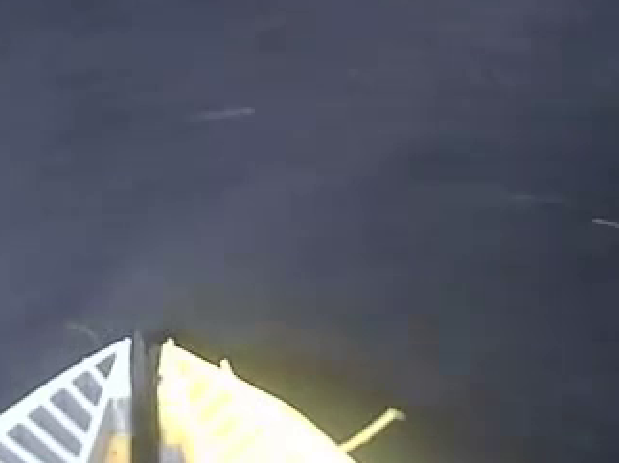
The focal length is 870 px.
Question: What's the distance from my viewpoint to the spot at (x=458, y=293)? (Unit: m)
Answer: Around 0.113 m

Question: What's the distance from my viewpoint to the spot at (x=194, y=8)? (Unit: m)
Answer: Around 0.109 m

Question: What's the distance from my viewpoint to the spot at (x=405, y=236)? (Unit: m)
Answer: Around 0.113 m

